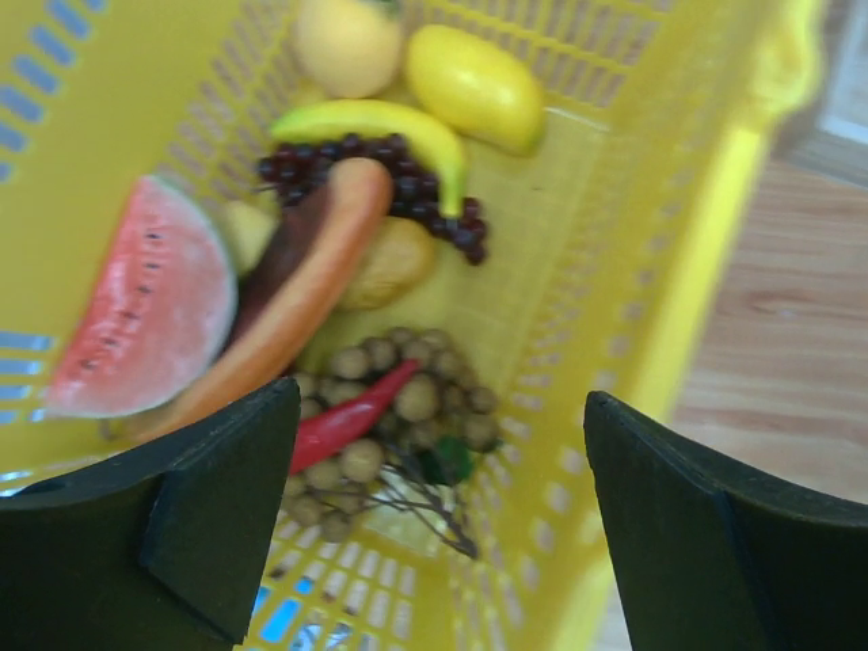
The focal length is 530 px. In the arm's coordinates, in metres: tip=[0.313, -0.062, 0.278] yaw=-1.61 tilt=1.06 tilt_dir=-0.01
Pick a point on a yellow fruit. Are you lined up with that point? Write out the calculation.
Yellow fruit: at (468, 82)
Where the gripper would land if it went straight down: (454, 418)
Offset right in the image ≈ 0.006 m
Offset up in the image ≈ 0.241 m
Image right, in the arm's axes = (cos(yaw), sin(yaw)) = (cos(-1.61), sin(-1.61)) = (-0.039, -0.999)
Image up, in the arm's axes = (-sin(yaw), cos(yaw)) = (0.999, -0.039)
Move = offset right × image right + offset up × image up = 0.006 × (-0.039, -0.999) + 0.241 × (0.999, -0.039) = (0.241, -0.015) m
Target = tip + move = (0.313, -0.062) + (0.241, -0.015) = (0.554, -0.077) m
Distance to move = √(0.241² + (-0.015)²) = 0.241 m
Lined up (within 0.02 m)? 0.241 ≥ 0.02, so no
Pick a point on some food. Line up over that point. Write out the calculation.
Food: at (152, 331)
Where the gripper would land if it went straight down: (454, 418)
Offset right in the image ≈ -0.187 m
Offset up in the image ≈ 0.046 m
Image right, in the arm's axes = (cos(yaw), sin(yaw)) = (cos(-1.61), sin(-1.61)) = (-0.039, -0.999)
Image up, in the arm's axes = (-sin(yaw), cos(yaw)) = (0.999, -0.039)
Move = offset right × image right + offset up × image up = -0.187 × (-0.039, -0.999) + 0.046 × (0.999, -0.039) = (0.053, 0.185) m
Target = tip + move = (0.313, -0.062) + (0.053, 0.185) = (0.366, 0.123) m
Distance to move = √(0.053² + 0.185²) = 0.192 m
Lined up to begin with (within 0.02 m)? 0.192 ≥ 0.02, so no
